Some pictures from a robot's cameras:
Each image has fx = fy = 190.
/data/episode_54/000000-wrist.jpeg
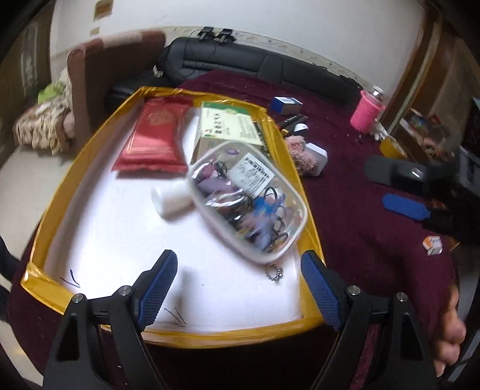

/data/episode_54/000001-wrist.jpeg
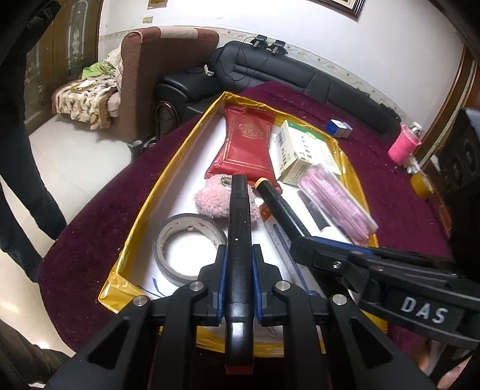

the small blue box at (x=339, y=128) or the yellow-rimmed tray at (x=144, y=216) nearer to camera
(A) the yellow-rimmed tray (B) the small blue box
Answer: (A) the yellow-rimmed tray
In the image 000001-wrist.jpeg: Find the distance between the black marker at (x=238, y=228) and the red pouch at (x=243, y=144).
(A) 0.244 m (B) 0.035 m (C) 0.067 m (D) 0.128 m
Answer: (D) 0.128 m
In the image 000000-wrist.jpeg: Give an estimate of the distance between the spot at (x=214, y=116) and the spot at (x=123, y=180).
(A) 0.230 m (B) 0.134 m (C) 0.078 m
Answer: (B) 0.134 m
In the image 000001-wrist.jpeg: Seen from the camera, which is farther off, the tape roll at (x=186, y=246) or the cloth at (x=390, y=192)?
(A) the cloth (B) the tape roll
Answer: (A) the cloth
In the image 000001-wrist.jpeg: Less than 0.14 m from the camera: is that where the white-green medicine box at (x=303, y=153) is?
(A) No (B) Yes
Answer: (A) No
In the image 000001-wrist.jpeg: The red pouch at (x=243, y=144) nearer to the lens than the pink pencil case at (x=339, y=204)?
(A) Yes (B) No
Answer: (B) No
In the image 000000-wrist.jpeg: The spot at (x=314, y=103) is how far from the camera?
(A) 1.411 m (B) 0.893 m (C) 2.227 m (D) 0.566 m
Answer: (D) 0.566 m
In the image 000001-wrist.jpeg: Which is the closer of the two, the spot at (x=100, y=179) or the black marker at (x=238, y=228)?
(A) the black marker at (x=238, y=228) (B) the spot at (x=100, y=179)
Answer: (A) the black marker at (x=238, y=228)
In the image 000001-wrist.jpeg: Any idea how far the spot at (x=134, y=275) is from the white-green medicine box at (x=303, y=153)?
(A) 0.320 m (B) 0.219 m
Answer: (B) 0.219 m
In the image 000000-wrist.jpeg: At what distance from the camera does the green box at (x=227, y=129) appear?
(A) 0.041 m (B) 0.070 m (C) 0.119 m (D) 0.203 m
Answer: (D) 0.203 m
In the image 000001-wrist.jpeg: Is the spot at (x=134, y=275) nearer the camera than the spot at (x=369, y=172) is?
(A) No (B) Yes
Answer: (B) Yes
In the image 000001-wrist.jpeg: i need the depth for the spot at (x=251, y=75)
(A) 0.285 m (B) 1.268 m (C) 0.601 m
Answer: (B) 1.268 m
